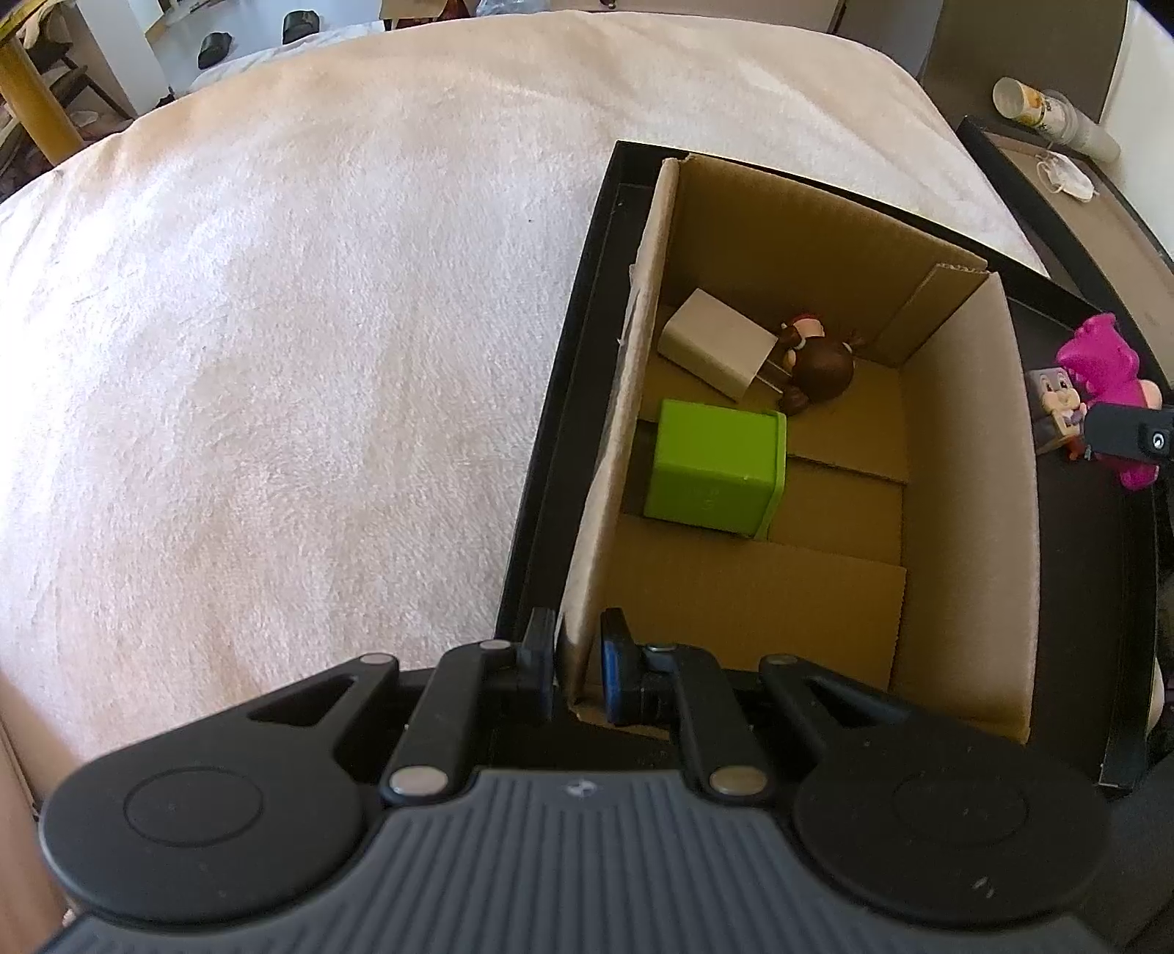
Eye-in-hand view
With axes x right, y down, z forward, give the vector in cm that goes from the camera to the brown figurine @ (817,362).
10.8, -5.8, 22.6
